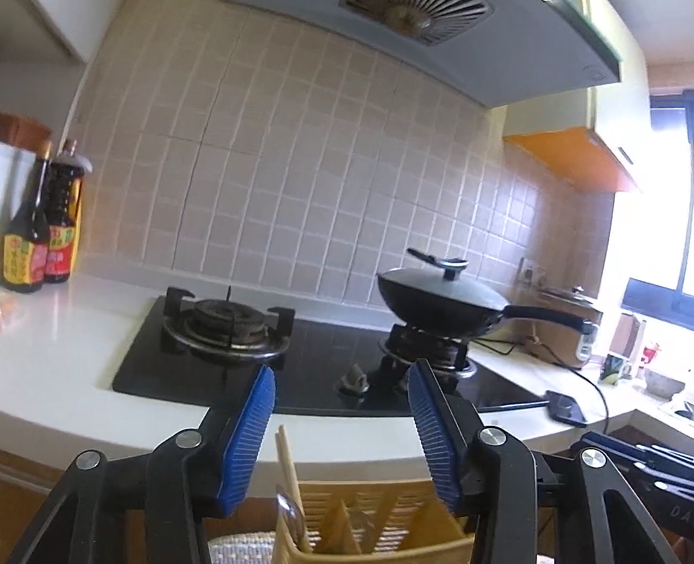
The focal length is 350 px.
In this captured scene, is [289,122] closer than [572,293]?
Yes

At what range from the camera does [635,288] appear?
1.20m

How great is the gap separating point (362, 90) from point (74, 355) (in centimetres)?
88.3

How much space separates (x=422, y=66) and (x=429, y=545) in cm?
108.0

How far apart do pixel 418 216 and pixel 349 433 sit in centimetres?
73.5

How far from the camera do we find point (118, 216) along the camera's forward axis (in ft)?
2.27

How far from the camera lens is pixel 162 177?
2.350 feet

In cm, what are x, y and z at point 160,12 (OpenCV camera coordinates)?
(-47.2, -68.8, 60.5)

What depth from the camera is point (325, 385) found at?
48.2cm

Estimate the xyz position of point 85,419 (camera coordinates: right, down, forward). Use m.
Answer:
(-0.240, 0.126, 0.238)

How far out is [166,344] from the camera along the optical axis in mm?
457

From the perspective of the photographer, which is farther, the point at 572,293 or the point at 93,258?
the point at 572,293

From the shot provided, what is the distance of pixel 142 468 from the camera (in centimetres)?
6.7

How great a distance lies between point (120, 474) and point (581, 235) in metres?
1.60

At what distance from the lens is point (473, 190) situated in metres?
1.04

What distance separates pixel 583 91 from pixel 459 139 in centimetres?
43.3

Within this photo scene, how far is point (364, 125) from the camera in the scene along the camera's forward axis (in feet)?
2.86

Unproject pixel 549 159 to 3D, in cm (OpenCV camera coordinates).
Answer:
(74.2, -44.9, 108.2)

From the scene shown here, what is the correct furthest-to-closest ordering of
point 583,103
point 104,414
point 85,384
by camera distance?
point 583,103 → point 85,384 → point 104,414

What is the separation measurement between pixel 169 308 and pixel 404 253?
66.0 centimetres

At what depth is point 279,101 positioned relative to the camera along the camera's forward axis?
2.560ft

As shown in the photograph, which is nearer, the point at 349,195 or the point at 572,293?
the point at 349,195

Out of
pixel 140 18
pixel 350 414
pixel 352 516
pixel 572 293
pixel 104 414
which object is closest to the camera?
pixel 352 516
